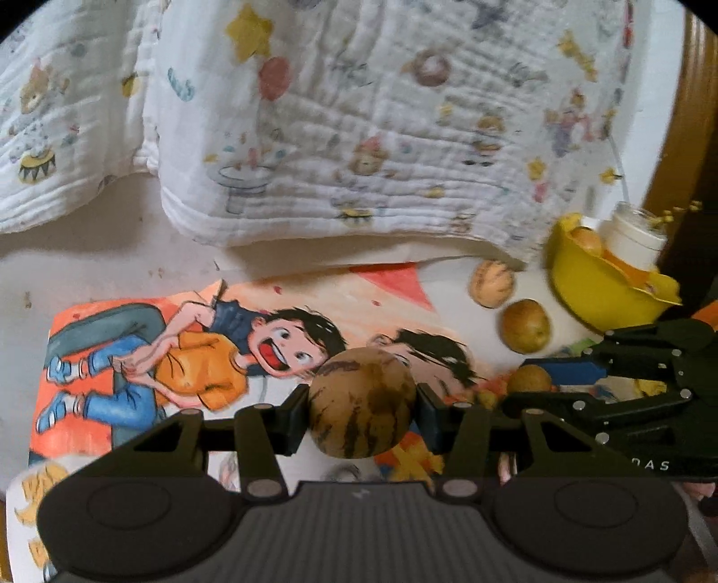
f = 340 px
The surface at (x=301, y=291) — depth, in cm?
Roughly 30.6 cm.
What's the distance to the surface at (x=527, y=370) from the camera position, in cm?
18.6 cm or so.
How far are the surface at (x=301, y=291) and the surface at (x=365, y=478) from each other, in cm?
Looks like 18.0 cm.
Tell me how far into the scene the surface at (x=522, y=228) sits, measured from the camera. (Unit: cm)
Depth: 34.1 cm.
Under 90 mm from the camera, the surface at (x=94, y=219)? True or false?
false
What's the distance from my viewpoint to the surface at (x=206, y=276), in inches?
I'd say 10.6 in.
